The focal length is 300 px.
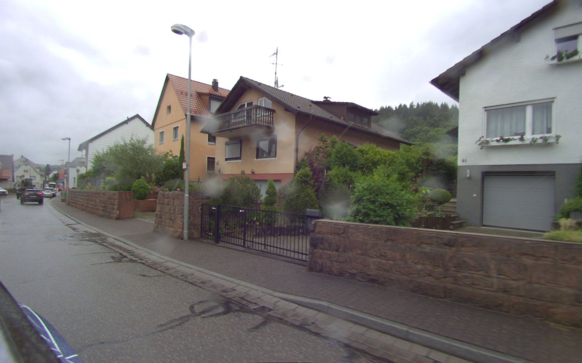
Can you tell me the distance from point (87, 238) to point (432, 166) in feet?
54.3

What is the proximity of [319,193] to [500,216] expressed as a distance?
709 centimetres

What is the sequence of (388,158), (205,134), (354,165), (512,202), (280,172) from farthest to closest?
(205,134) → (280,172) → (388,158) → (354,165) → (512,202)

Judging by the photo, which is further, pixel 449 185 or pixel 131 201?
pixel 449 185

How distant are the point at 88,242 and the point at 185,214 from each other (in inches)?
116

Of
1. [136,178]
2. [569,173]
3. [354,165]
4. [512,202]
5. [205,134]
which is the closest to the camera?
[569,173]

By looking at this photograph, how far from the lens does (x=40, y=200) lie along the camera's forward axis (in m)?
30.2

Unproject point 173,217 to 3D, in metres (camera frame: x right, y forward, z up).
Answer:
(-3.66, 9.85, -1.16)

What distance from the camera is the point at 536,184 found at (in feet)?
35.6

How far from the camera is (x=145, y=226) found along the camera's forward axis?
12.8 m

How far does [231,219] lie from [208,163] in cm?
2372

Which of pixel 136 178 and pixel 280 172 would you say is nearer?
pixel 280 172

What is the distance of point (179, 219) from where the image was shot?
31.1 feet

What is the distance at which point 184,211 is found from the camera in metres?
9.40

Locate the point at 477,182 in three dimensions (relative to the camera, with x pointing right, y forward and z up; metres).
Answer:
(7.50, 11.85, -0.07)

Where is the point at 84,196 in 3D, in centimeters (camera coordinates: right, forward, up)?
(-1462, 2192, -111)

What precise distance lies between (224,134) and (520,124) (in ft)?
51.8

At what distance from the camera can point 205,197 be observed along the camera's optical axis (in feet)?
32.4

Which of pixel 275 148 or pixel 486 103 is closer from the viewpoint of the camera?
pixel 486 103

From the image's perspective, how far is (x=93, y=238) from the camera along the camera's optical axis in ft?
31.3

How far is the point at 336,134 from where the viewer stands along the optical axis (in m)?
20.0

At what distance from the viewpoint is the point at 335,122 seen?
717 inches

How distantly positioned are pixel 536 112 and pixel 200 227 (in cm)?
1245
